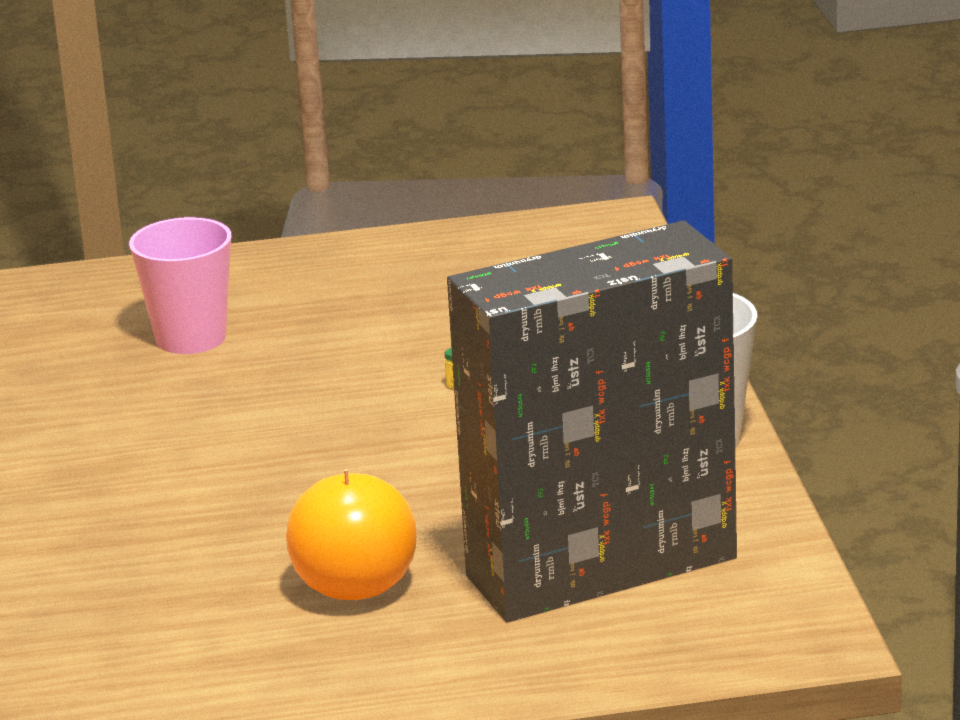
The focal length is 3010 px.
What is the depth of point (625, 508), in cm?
188.2
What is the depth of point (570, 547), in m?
1.877
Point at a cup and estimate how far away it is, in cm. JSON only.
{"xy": [184, 281], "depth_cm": 220.0}
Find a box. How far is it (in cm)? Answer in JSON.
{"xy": [595, 417], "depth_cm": 184.4}
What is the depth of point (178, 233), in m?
2.256
